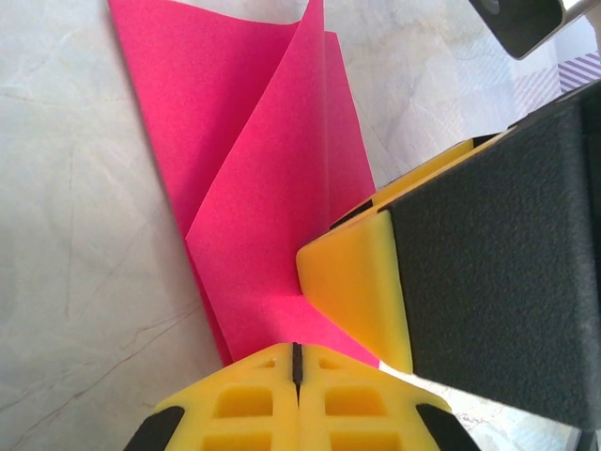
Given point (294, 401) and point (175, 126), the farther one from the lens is point (175, 126).
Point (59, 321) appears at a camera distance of 7.5 cm.
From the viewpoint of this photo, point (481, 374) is 6.6 cm away.
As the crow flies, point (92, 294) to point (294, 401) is 4.9 cm.
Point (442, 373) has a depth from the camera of 7.2 cm.
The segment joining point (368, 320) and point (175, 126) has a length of 6.8 cm.
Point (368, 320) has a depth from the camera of 8.3 cm.
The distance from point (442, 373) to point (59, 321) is 7.8 cm.
